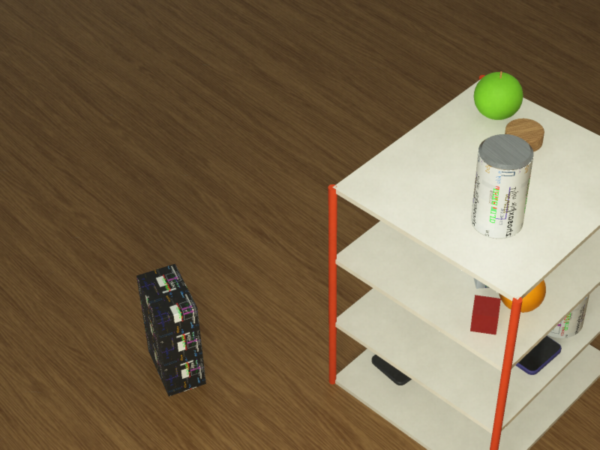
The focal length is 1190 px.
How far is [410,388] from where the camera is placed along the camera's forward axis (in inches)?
71.89

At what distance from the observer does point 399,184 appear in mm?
1573

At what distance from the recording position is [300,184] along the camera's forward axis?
7.162 ft

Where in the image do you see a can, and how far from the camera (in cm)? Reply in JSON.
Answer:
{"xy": [501, 186], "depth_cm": 143.0}

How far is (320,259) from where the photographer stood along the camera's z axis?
6.704 feet

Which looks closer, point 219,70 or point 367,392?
point 367,392

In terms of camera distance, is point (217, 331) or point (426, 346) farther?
point (217, 331)

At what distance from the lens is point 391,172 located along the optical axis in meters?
1.591

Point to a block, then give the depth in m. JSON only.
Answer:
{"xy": [485, 314], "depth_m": 1.534}

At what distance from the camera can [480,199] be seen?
1.464 metres

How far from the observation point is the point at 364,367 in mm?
1859

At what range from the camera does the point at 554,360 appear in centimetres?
169.1

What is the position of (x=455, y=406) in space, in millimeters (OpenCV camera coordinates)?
(214, 249, 1638)

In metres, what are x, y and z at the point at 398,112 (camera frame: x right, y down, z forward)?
(0.193, -0.221, 2.333)

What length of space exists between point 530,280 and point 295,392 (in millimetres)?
522

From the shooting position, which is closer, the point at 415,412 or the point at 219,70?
the point at 415,412

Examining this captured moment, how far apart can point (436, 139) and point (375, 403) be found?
430 mm

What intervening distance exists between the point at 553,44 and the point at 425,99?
0.332 meters

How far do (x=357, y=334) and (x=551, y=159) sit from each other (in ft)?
1.241
